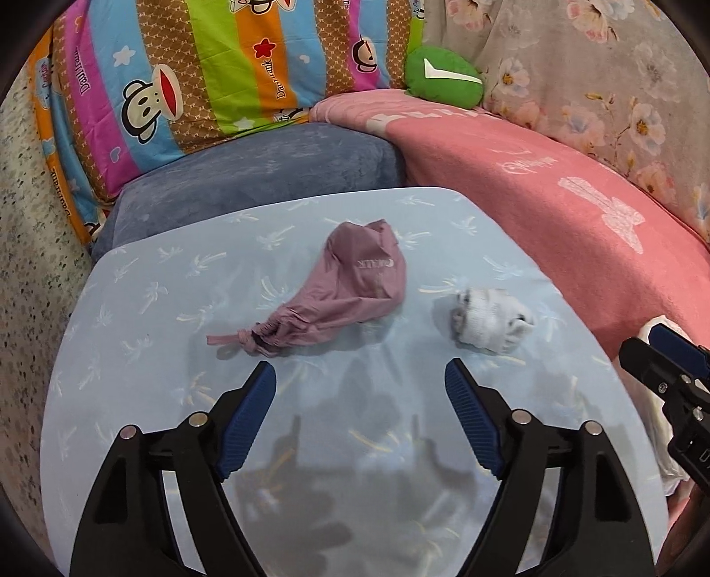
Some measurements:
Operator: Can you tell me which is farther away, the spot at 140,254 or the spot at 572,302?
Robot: the spot at 572,302
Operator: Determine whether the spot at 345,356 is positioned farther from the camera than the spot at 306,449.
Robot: yes
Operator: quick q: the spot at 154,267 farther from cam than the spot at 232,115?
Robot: no
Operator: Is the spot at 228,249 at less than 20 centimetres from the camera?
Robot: no
